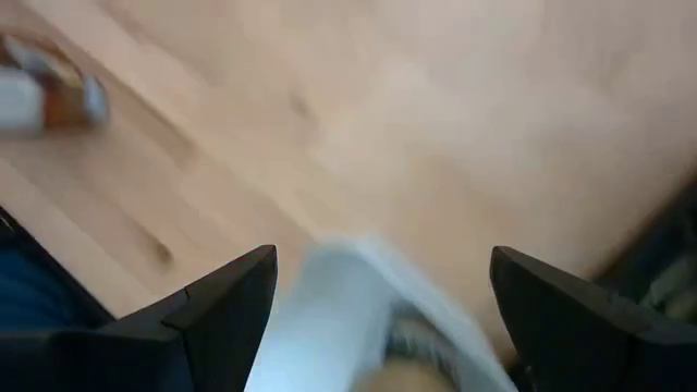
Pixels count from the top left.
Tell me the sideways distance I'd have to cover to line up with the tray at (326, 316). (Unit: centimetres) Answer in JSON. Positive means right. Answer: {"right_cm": -3.0}
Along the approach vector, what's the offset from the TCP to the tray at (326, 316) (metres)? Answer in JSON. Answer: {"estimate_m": 0.125}
